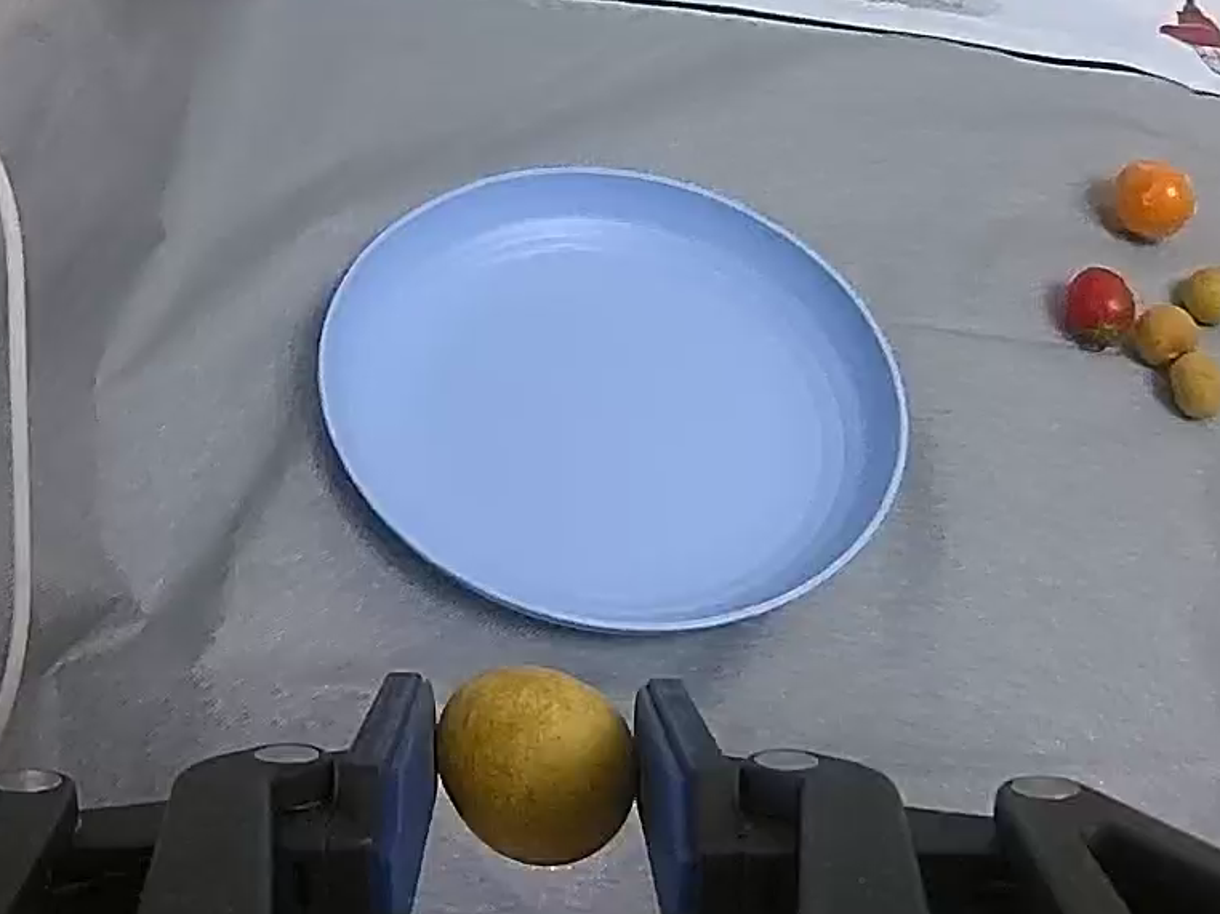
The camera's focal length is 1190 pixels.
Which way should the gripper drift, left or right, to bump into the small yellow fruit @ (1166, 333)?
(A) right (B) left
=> (A)
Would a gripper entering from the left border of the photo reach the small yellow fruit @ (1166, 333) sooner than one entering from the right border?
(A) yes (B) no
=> (B)
